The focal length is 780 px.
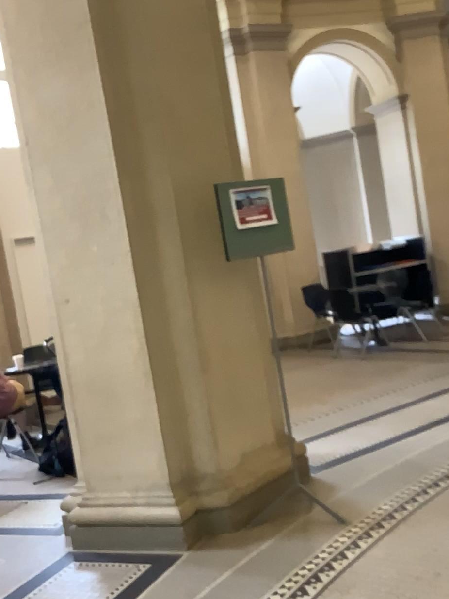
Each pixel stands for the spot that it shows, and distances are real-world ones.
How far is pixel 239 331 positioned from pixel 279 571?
1362 mm

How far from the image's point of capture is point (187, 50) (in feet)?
14.1

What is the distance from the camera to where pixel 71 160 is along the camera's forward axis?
4.05 meters

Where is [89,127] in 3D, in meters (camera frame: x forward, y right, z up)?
(4.00, -0.69, 0.88)

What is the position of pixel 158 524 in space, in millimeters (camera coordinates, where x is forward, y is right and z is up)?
(4045, -339, -1162)

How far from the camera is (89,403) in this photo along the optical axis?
164 inches

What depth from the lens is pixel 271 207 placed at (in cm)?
421

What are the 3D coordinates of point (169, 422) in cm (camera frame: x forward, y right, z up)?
(419, -29, -66)

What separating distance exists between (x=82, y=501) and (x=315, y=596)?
1495 mm

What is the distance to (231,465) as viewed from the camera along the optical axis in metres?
4.31

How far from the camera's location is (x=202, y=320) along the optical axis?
4.26m

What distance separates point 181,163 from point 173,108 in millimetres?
300

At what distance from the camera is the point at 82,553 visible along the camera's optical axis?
4090 millimetres

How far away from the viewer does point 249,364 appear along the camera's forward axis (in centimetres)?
442

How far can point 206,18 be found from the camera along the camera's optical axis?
14.6ft

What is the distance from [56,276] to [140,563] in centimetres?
155
